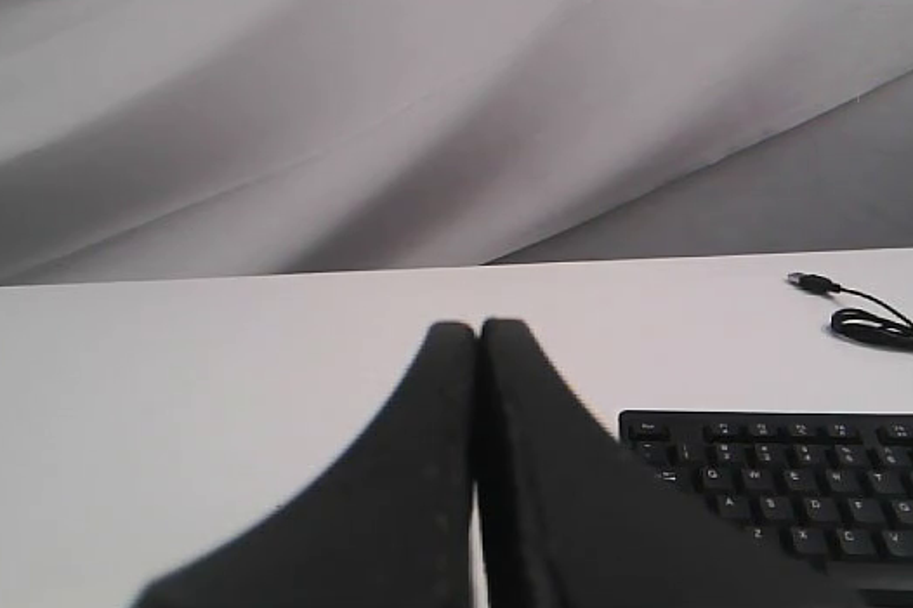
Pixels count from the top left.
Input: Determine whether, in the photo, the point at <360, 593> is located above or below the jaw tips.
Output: In the photo, the point at <360, 593> is below the jaw tips.
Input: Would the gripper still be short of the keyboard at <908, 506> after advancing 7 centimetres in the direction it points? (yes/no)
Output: yes
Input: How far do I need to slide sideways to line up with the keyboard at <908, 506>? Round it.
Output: Estimate: 15 centimetres right.
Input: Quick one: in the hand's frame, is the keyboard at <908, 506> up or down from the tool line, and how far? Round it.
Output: Shift 13 centimetres down.
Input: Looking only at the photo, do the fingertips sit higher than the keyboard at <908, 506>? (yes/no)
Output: Yes.
